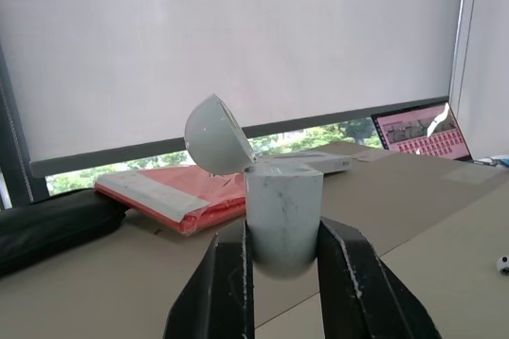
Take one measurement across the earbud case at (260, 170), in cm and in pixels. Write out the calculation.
Real size ≈ 5.2 cm
Endpoints: (214, 95), (314, 258)
Size in pixels = sqrt((314 - 214)^2 + (258 - 95)^2) = 191 px
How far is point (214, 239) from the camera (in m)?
0.087
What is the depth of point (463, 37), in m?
1.162
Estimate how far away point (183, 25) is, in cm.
71.8
